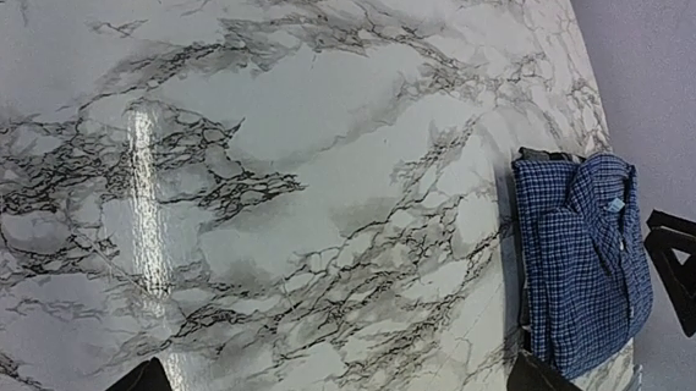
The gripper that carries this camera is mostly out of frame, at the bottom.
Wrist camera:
The plaid shirt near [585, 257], relative to the gripper: left side or right side? right
How far in the gripper's pointing direction does the plaid shirt lie beyond the fingertips, in m? Round it. Leave out the unit. 0.21
